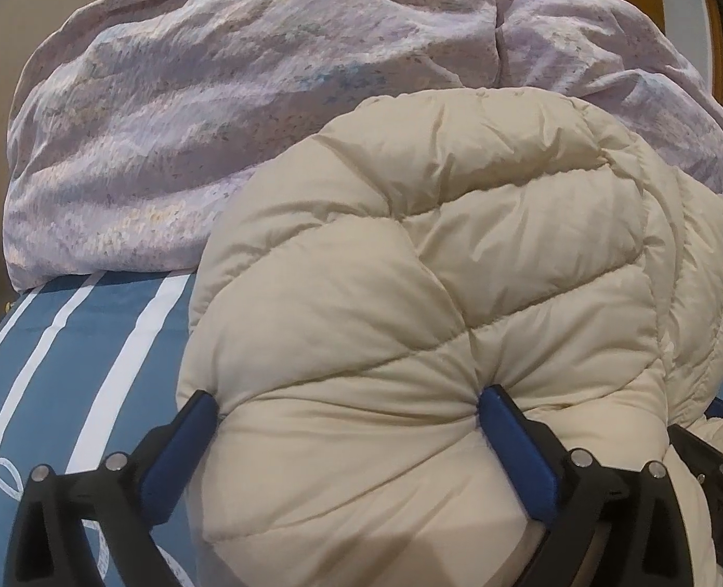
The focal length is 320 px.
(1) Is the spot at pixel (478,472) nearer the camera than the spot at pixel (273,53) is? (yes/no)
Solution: yes
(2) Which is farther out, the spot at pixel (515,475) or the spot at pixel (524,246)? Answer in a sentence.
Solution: In terms of distance to the camera, between the spot at pixel (515,475) and the spot at pixel (524,246) the larger belongs to the spot at pixel (524,246).
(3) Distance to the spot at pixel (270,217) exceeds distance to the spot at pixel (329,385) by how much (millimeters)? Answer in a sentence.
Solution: The depth gap between the spot at pixel (329,385) and the farther spot at pixel (270,217) is 22 millimetres.
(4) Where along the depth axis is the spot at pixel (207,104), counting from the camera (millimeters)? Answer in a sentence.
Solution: The picture puts the spot at pixel (207,104) at a depth of 201 millimetres.
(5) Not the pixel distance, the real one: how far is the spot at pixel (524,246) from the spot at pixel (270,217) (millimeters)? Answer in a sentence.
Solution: Between the spot at pixel (524,246) and the spot at pixel (270,217), the distance is 89 millimetres.
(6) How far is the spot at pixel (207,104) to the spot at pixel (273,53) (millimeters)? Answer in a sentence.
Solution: The straight-line distance between the spot at pixel (207,104) and the spot at pixel (273,53) is 66 millimetres.
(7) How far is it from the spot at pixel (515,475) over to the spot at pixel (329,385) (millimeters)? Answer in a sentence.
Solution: The 3D distance between the spot at pixel (515,475) and the spot at pixel (329,385) comes to 62 millimetres.
